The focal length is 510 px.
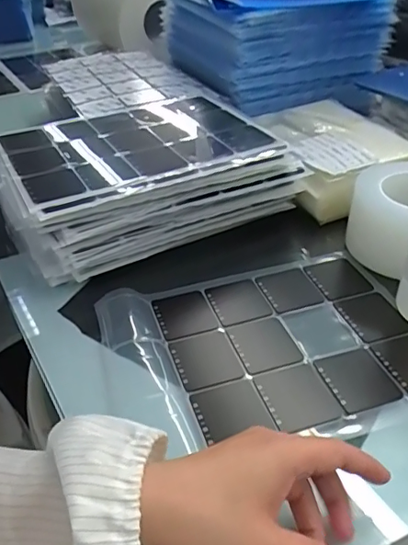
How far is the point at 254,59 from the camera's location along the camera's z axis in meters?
0.674

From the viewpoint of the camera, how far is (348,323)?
0.459m

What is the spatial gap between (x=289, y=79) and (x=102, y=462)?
1.997ft

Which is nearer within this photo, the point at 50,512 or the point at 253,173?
the point at 50,512

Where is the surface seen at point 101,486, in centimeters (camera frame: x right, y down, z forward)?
(-4.8, 10.1, 24.2)

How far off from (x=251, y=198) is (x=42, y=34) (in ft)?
4.112

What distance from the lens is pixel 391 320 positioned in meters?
0.463

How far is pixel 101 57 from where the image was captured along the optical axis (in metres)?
0.840

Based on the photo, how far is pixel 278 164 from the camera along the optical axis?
53.3 centimetres

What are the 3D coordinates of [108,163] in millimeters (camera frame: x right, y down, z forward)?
(-99, -114, 533)

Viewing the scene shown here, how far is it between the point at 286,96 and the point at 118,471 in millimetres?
619

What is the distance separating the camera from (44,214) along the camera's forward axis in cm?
44.2

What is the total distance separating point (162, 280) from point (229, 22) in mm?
346

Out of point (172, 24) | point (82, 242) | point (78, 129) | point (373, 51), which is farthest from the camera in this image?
point (172, 24)

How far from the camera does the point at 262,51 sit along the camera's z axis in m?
0.667

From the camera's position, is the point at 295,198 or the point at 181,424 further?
the point at 295,198

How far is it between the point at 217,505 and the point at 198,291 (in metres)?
0.260

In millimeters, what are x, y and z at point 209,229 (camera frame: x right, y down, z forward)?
(5, -46, 548)

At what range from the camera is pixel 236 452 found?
0.271 metres

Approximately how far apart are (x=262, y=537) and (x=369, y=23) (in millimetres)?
677

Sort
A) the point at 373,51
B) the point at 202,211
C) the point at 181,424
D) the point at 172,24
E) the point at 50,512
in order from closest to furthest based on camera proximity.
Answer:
the point at 50,512, the point at 181,424, the point at 202,211, the point at 373,51, the point at 172,24

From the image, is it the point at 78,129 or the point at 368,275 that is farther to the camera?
the point at 78,129

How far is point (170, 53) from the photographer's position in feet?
2.911
